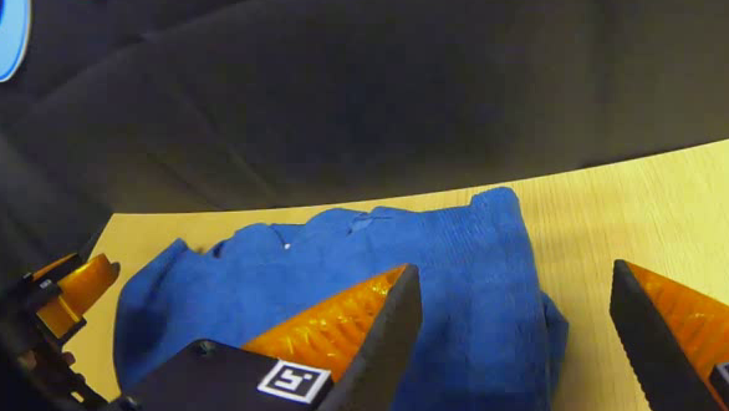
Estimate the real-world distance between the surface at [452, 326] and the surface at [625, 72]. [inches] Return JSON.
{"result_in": 8.9}
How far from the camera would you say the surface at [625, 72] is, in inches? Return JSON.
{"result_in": 8.0}
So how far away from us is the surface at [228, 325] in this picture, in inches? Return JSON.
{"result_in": 14.2}
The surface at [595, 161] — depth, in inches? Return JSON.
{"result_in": 11.4}
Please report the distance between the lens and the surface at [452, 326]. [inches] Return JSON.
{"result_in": 10.1}
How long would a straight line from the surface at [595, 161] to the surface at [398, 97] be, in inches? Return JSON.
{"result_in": 6.9}
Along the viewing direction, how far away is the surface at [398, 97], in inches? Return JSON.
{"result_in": 10.5}
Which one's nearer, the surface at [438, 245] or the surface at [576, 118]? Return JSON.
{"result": "surface at [576, 118]"}
